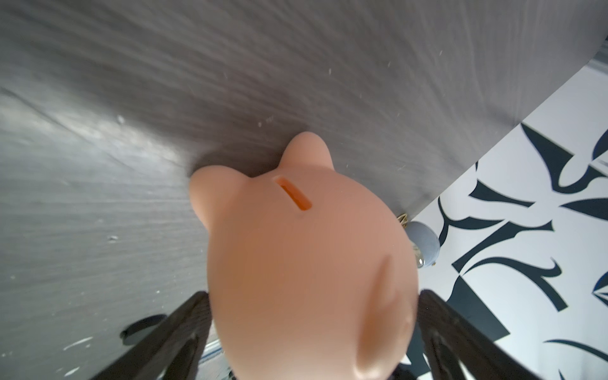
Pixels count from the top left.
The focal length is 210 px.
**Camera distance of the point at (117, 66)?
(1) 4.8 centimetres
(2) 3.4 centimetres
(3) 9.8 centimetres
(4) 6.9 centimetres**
4

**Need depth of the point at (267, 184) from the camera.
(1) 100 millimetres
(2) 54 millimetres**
1

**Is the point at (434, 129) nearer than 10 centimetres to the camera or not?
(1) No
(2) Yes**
1

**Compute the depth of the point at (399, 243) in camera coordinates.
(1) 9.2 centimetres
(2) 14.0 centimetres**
1

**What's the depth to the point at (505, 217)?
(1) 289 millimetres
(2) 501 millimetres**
2

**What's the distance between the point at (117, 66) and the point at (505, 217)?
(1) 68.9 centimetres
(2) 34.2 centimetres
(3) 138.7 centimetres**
1

